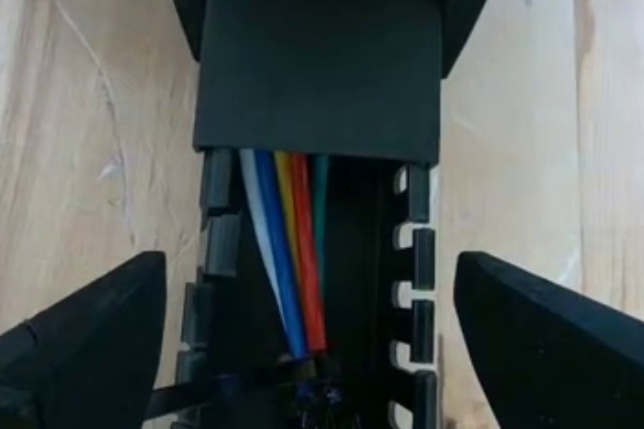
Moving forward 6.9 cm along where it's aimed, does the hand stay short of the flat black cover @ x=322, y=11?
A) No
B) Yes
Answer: A
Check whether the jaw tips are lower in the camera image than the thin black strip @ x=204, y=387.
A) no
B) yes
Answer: A
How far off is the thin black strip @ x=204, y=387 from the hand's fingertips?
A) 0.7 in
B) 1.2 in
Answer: B
